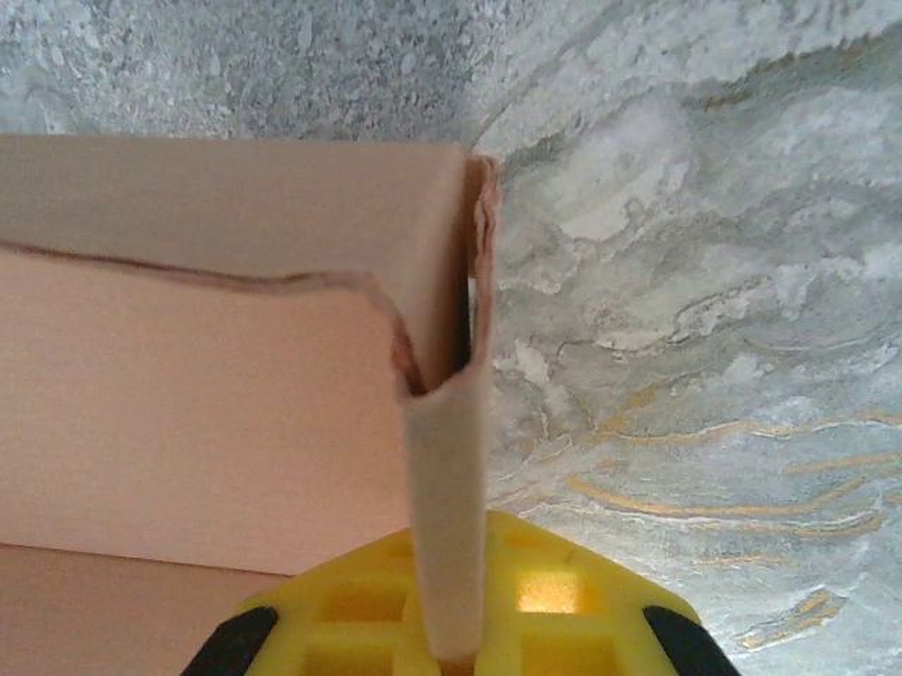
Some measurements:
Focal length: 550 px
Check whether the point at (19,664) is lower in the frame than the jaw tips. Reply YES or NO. YES.
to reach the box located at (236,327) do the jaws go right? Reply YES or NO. NO.
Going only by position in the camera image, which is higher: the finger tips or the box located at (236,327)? The box located at (236,327).
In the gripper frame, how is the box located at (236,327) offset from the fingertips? 37 millimeters to the left, then 35 millimeters up, then 14 millimeters forward.
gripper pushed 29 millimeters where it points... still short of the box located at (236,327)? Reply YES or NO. NO.
